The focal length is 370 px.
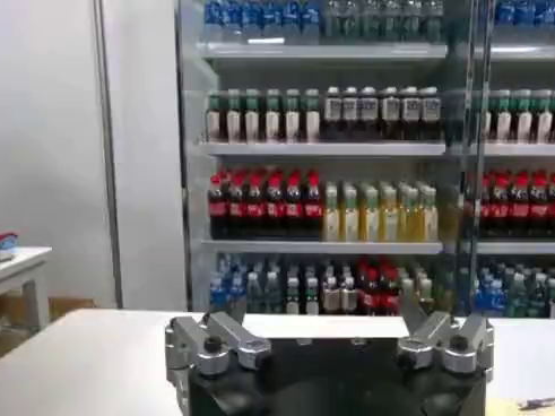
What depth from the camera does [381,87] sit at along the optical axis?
159.1 cm

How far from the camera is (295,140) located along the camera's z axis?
1389 mm

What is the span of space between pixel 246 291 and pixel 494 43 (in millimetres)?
1300

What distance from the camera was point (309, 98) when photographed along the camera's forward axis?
137.4 cm

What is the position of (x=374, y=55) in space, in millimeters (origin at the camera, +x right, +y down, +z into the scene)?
(353, -549, 1331)

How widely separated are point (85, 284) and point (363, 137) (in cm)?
175.7

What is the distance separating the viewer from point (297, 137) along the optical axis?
1386mm

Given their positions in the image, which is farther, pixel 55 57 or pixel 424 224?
pixel 55 57

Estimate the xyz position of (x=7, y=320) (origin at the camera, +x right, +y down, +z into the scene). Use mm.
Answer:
(-1459, 610, 2098)

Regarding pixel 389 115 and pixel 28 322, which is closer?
pixel 28 322

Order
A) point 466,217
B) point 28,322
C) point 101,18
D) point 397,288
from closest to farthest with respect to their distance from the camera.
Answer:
point 28,322
point 466,217
point 397,288
point 101,18

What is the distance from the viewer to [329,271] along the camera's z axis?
147.5cm

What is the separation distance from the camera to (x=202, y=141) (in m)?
1.39

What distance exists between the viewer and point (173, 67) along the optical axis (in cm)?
199.0

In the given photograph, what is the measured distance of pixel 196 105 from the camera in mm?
1355

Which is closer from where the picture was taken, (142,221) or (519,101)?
(519,101)

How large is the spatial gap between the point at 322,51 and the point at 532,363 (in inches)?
46.04

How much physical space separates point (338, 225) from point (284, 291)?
334 mm

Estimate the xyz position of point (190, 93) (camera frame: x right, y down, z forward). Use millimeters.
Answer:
(-298, -396, 1315)

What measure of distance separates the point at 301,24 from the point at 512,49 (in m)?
0.77

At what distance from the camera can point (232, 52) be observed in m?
1.38

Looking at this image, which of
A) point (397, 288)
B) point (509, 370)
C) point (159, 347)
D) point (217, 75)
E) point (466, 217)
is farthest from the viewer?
point (217, 75)

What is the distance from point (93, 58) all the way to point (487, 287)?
2.16m
